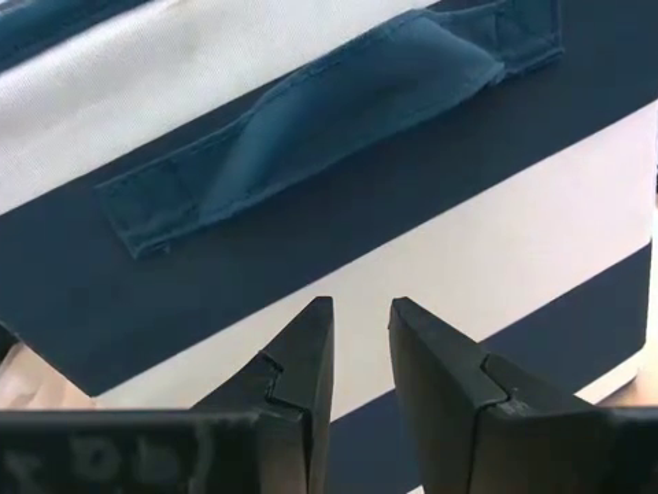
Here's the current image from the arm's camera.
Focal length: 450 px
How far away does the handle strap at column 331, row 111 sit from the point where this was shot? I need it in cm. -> 10.8 cm
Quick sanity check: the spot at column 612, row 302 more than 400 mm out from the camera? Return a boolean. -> false
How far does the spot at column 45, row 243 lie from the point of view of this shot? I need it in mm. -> 117 mm
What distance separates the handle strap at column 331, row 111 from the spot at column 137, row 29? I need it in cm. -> 4.8 cm
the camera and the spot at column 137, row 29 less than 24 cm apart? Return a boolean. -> true
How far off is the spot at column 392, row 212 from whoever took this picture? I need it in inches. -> 5.6 in
